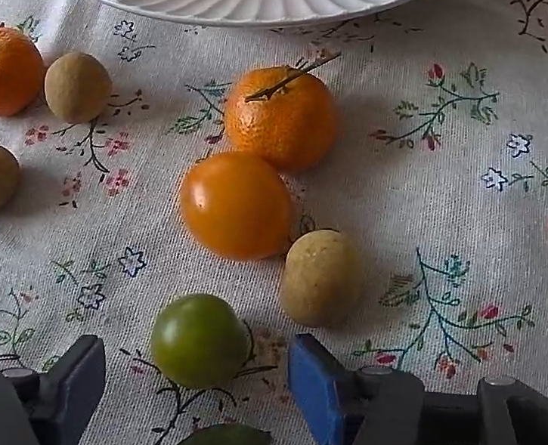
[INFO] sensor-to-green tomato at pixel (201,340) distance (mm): 150
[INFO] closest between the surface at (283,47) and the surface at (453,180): surface at (453,180)
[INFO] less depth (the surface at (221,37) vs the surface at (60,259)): surface at (60,259)
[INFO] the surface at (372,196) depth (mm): 185
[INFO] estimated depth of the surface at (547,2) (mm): 219
